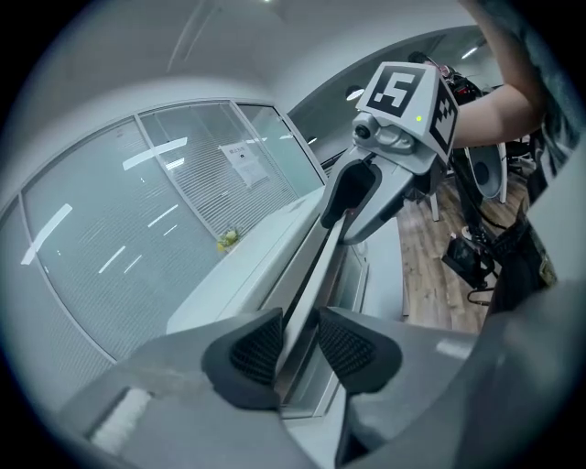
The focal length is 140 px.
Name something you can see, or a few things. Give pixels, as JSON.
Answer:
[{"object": "handle", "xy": [317, 279]}]

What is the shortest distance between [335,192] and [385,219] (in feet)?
0.225

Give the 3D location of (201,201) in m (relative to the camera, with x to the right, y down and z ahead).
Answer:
(-0.685, -0.256, 0.884)

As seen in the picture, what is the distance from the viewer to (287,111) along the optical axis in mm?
1843

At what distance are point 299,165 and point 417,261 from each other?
1855 mm

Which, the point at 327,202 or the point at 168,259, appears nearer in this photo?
the point at 327,202

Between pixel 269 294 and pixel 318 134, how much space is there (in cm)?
487.0

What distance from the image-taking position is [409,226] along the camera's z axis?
127.9 cm

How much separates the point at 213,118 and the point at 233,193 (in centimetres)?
86.0

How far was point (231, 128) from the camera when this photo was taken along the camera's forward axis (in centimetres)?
113.8

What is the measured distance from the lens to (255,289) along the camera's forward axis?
0.414 feet

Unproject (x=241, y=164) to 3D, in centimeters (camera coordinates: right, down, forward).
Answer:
(-51.6, -69.0, 117.8)

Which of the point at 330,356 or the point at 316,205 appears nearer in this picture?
the point at 330,356

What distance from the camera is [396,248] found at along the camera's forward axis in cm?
37.2

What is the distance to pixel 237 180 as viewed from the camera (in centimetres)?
112.4

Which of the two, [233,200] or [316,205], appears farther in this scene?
[233,200]

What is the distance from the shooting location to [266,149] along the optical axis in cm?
143.2

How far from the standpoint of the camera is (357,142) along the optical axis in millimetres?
138
